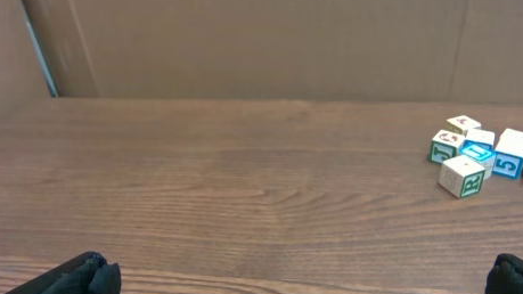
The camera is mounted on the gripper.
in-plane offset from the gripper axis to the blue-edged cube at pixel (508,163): 242 mm to the right; 126 mm down
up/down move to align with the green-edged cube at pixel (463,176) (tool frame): 121 mm down
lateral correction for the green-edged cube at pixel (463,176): 175 mm to the right
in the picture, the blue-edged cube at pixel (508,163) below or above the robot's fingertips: above
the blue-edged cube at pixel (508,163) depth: 405 mm
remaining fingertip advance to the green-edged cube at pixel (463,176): 248 mm
